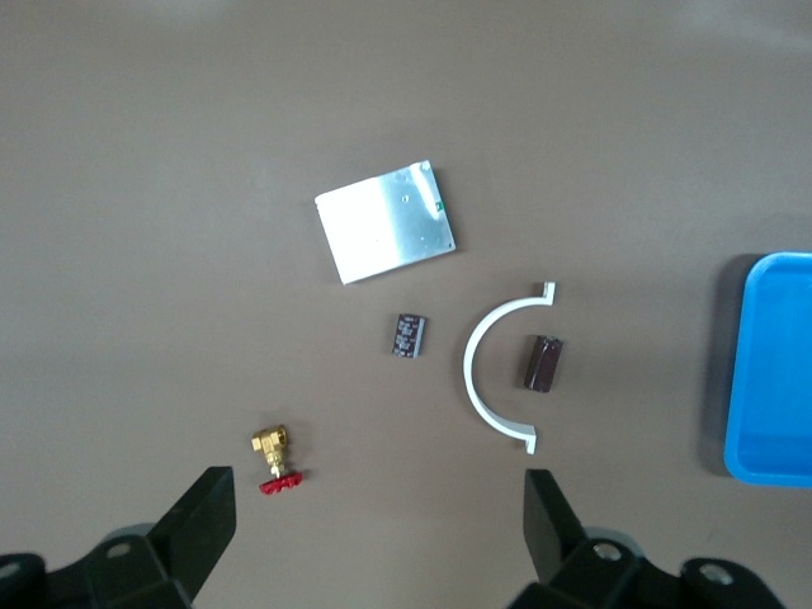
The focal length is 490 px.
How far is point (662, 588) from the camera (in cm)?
10.0
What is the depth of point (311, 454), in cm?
60.8
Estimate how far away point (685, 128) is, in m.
0.539
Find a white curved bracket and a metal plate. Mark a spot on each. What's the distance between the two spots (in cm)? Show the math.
White curved bracket: at (517, 430), depth ≈ 57.2 cm
Metal plate: at (385, 222), depth ≈ 53.1 cm
Offset across the image ≈ 27.9 cm
Depth offset = 57.2 - 53.1 = 4.1 cm
Total distance = sqrt(offset across the image^2 + depth offset^2) = sqrt(27.9^2 + 4.1^2) = 28.2 cm
